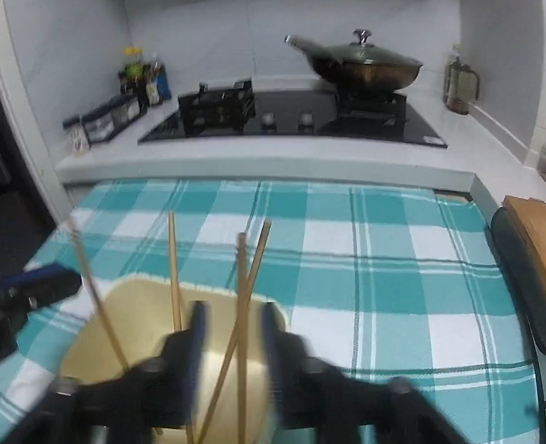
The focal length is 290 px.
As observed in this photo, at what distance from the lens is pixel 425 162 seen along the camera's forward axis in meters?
0.510

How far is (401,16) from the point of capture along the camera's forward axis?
0.745m

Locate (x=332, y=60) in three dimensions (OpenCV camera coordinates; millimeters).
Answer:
(139, -348, 549)

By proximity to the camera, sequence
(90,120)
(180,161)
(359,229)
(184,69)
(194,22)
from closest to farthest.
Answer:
(359,229), (180,161), (90,120), (194,22), (184,69)

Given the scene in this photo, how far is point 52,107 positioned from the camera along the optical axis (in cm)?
58.7

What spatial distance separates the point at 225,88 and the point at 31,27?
24.69 inches

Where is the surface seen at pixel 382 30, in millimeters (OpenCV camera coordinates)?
(407, -662, 797)

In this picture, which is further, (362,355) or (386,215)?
(386,215)

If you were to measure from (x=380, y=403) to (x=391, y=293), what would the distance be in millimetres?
312

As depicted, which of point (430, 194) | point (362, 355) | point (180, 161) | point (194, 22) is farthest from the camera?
point (194, 22)

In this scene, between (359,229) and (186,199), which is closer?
(359,229)

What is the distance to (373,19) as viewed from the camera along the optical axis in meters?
0.777

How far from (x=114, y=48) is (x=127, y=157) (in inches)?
22.47

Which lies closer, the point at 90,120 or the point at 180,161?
the point at 180,161

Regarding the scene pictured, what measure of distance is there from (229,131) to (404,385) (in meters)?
0.652

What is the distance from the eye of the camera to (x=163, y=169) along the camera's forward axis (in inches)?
23.22

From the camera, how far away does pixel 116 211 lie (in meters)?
0.533

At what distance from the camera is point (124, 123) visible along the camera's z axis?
0.791 meters

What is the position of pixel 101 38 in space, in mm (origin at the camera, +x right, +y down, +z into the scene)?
(-563, -654, 723)

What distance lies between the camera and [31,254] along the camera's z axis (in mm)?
833

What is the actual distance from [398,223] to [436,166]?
0.161 m

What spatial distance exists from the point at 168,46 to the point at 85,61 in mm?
350

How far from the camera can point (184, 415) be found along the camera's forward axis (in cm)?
6.7
